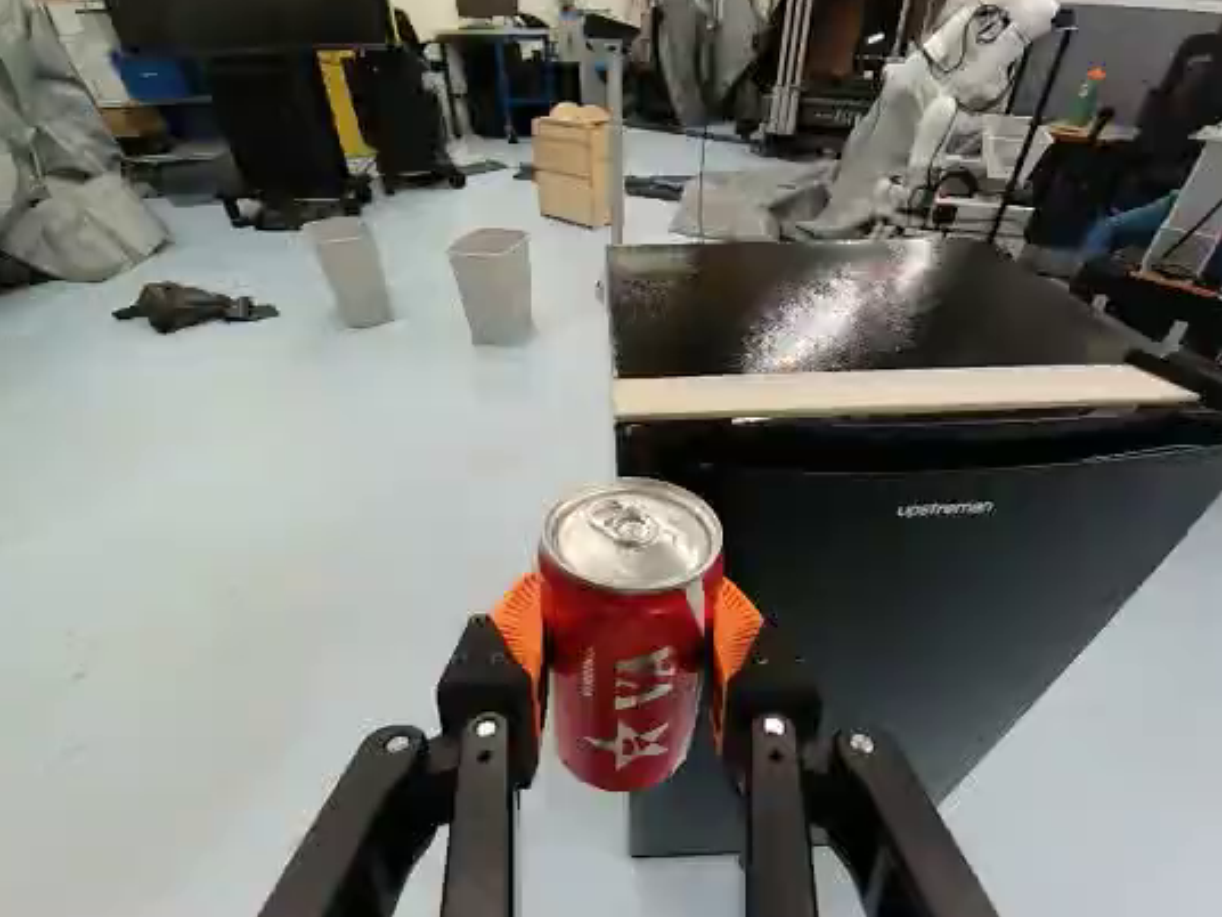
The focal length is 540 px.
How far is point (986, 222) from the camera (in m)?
2.060
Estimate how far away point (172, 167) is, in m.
4.539
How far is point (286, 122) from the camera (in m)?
3.277
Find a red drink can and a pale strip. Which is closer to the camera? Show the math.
Red drink can: pixel (628, 648), depth ≈ 17.8 cm
Pale strip: pixel (897, 391), depth ≈ 40.2 cm
Depths: 17.8 < 40.2
Closer to the camera: red drink can
